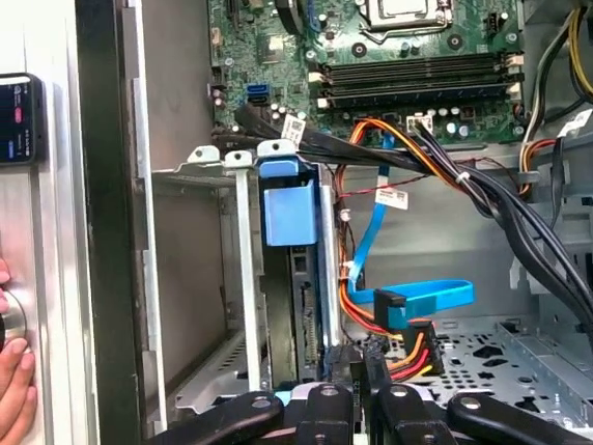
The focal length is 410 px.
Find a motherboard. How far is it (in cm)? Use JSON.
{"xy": [330, 36], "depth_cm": 32.4}
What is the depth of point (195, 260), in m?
0.28
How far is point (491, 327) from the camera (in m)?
0.33
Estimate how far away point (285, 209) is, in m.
0.19
